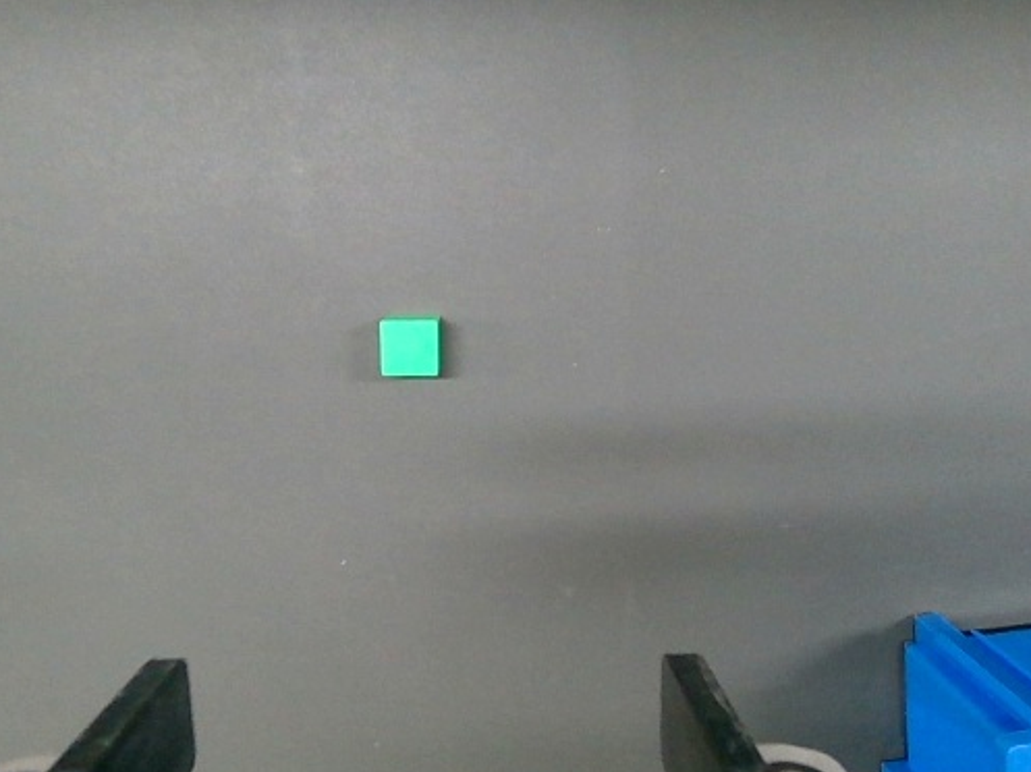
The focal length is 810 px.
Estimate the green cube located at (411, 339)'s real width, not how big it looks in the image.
about 3.8 cm
